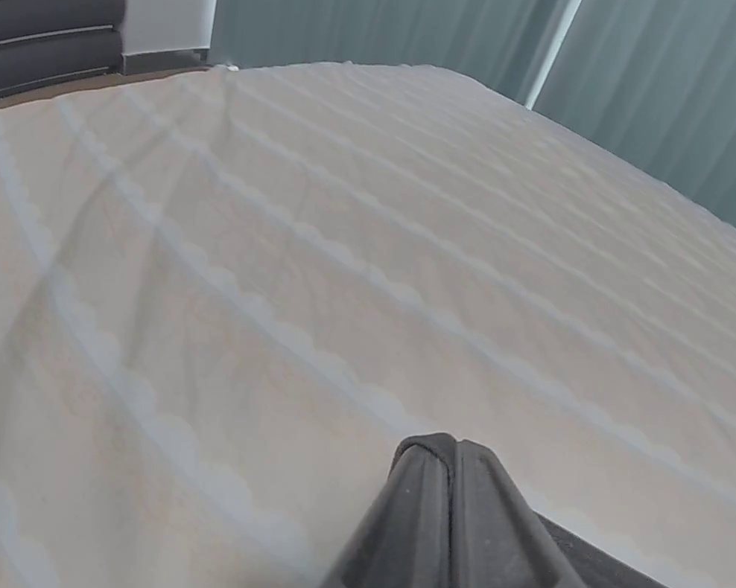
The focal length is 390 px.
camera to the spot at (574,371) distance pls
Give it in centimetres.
Somewhere near 23.0 cm.
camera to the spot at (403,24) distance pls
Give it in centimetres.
Somewhere near 119.4 cm.
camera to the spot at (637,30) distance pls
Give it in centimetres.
Somewhere near 79.3 cm.
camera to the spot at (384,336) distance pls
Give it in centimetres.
Somewhere near 22.2 cm.
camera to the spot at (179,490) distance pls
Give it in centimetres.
Somewhere near 14.0 cm.
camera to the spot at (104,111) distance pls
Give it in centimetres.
Somewhere near 33.3 cm.
